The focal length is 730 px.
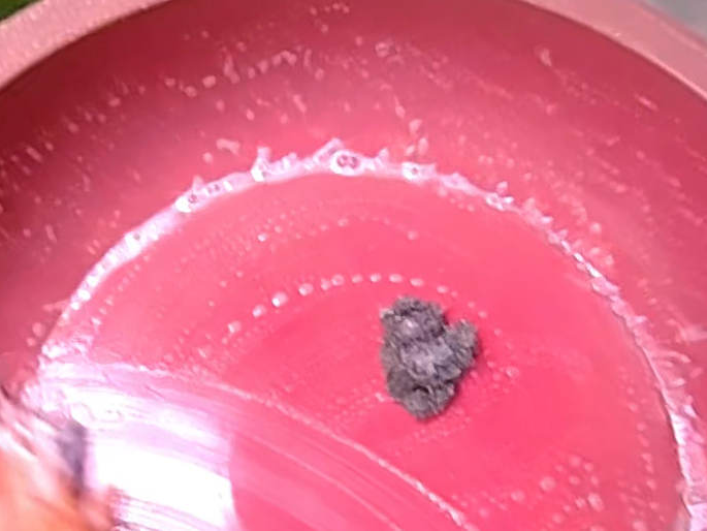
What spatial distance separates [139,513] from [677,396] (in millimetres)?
393

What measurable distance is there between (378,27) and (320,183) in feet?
0.422

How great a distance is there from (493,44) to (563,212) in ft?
0.467

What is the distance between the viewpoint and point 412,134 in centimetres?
59.8

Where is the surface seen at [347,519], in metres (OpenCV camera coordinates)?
(-0.004, 0.175, 0.508)

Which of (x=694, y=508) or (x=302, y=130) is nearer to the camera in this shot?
(x=694, y=508)

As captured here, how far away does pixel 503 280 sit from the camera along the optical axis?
1.882 ft

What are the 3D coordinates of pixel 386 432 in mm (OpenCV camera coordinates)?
(24, 120, 529)

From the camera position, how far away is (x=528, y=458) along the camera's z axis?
20.94 inches

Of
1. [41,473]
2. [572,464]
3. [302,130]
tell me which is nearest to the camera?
[41,473]

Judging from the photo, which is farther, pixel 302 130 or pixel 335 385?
pixel 302 130

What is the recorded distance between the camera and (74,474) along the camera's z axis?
19.42 inches

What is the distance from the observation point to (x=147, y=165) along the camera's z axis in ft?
1.847

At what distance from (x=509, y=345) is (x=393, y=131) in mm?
194

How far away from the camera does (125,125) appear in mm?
540

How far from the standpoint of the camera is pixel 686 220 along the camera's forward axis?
53.4 cm

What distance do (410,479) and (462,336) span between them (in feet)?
0.356

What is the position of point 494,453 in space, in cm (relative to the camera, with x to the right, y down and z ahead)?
(10.2, 13.5, 53.3)

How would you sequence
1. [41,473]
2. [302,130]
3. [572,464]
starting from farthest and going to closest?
[302,130], [572,464], [41,473]

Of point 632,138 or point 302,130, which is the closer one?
point 632,138

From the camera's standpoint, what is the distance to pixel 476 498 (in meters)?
0.520

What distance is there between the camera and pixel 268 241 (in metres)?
0.575

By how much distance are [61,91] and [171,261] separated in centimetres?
14.8
